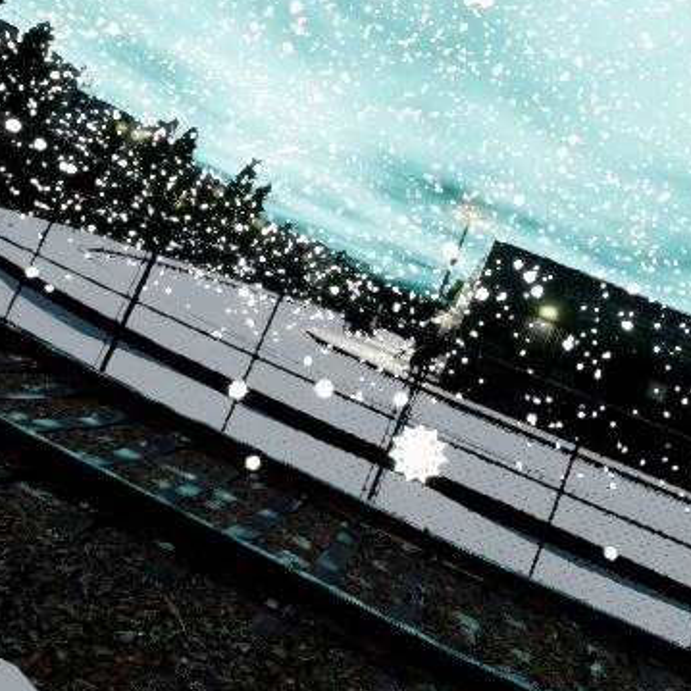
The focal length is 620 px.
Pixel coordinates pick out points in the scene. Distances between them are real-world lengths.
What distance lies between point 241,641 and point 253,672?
21 cm

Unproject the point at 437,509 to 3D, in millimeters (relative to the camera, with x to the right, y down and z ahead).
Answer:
(1295, 2159, 8544)

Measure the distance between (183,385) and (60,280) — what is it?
6784mm

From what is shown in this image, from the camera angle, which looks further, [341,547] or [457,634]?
[341,547]

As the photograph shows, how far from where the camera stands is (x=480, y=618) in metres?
5.15

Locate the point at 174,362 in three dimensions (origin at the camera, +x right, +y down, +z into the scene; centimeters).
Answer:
(-293, 24, 1145)

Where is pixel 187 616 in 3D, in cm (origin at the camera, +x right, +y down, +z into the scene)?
(-82, 145, 372)

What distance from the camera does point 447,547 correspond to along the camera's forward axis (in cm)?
593

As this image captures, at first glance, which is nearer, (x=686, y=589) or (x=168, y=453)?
(x=168, y=453)

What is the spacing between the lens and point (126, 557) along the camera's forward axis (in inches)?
161

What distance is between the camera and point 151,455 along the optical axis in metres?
5.98

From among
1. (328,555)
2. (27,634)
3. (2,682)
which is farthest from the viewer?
(328,555)

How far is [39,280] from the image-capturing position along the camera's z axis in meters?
13.9

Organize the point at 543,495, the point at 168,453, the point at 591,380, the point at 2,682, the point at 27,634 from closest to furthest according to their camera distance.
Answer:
the point at 2,682
the point at 27,634
the point at 168,453
the point at 543,495
the point at 591,380

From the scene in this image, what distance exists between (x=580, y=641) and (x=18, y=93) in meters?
59.2

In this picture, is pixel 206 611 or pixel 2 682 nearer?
pixel 2 682

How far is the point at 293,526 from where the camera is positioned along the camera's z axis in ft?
18.4

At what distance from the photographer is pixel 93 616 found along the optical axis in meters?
3.52

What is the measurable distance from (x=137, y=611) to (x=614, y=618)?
4.13 m

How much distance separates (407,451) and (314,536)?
12.0 ft

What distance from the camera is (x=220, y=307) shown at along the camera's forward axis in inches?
1180

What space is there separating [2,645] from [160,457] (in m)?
2.89

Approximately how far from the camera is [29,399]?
6.28 m
